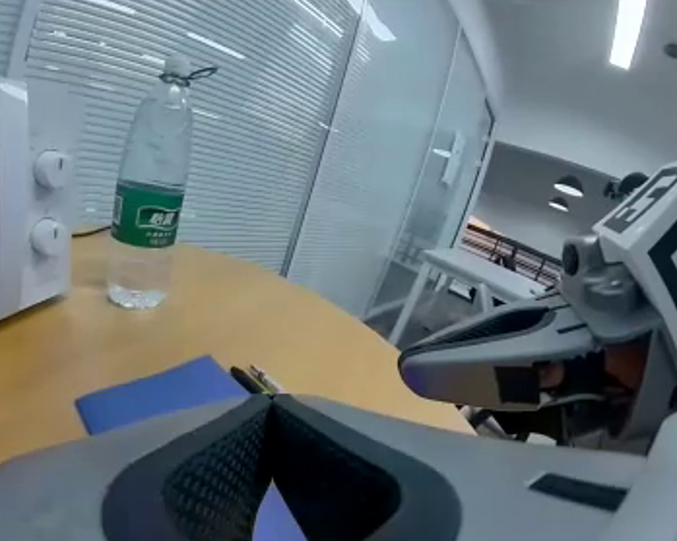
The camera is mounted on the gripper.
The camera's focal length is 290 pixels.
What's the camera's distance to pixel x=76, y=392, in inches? Close to 7.2 inches.
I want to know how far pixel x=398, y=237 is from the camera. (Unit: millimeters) About 2258 millimeters.
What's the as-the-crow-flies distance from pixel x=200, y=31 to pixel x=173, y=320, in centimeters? Approximately 80.4 centimeters.
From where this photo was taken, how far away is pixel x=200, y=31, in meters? About 0.607 meters.
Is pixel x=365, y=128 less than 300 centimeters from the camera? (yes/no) Yes
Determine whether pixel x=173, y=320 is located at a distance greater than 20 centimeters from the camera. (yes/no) Yes
